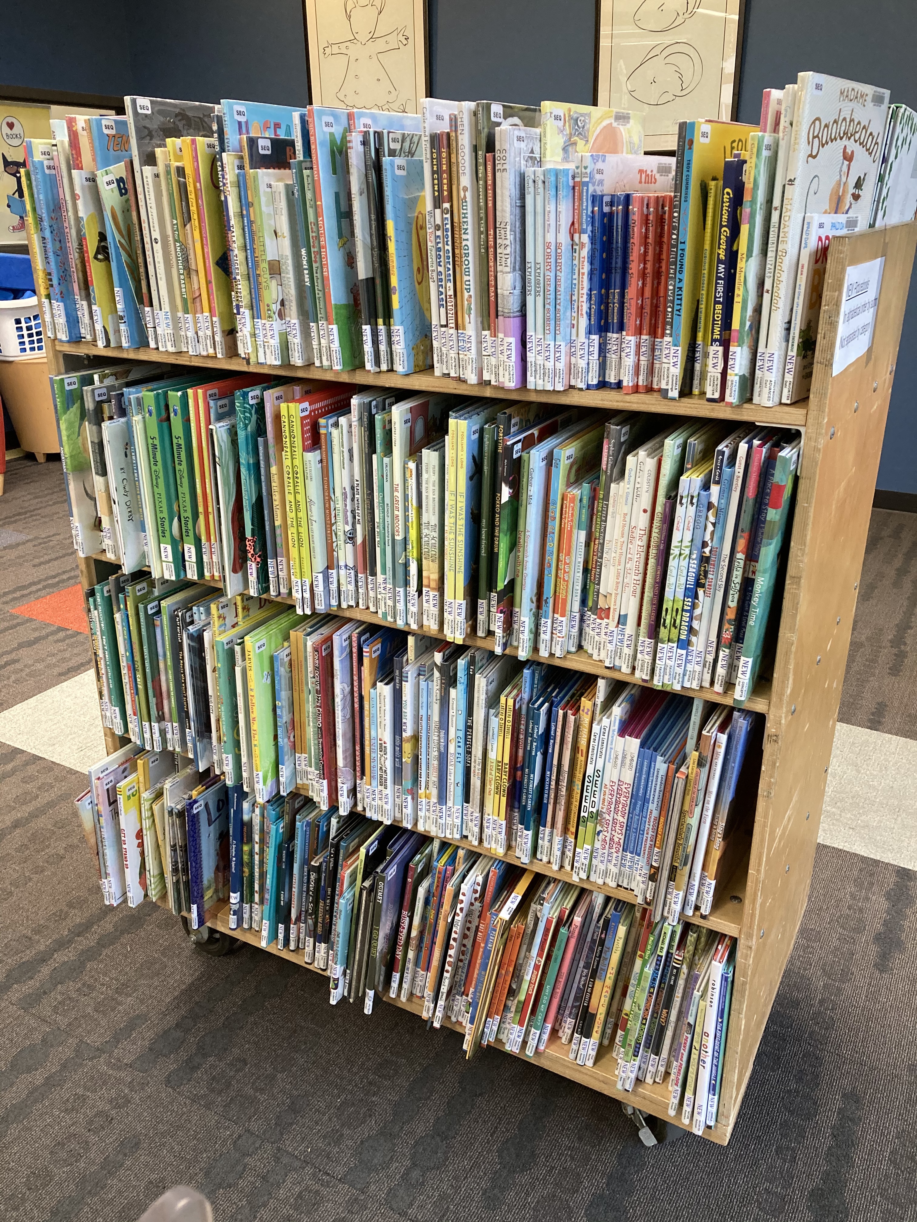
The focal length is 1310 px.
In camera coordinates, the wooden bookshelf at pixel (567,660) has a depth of 1.6 metres.
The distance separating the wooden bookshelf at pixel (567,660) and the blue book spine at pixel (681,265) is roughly 0.5 metres.
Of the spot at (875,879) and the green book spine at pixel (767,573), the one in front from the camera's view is the green book spine at pixel (767,573).
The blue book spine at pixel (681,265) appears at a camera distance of 1.3 metres.
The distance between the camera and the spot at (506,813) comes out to 1.7 metres.
